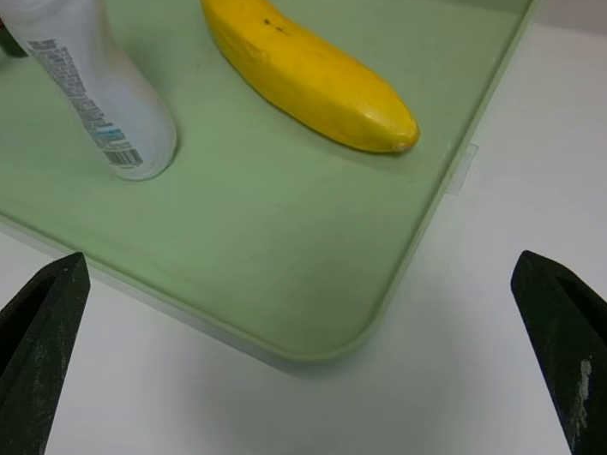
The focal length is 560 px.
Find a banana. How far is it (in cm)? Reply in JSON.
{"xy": [320, 86], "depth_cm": 26.2}
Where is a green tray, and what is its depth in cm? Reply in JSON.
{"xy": [267, 236], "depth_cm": 27.6}
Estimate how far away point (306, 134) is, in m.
0.293
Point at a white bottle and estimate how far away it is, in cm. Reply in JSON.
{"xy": [50, 10], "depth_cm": 20.8}
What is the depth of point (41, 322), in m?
0.095
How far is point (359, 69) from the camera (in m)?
0.261
